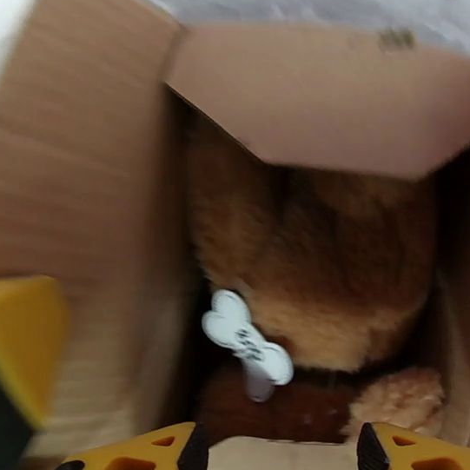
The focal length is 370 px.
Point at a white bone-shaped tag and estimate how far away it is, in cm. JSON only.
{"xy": [248, 342], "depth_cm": 16.9}
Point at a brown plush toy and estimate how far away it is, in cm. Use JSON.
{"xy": [330, 268], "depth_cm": 15.4}
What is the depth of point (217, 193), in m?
0.158
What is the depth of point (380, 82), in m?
0.117
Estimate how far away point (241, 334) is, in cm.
17.1
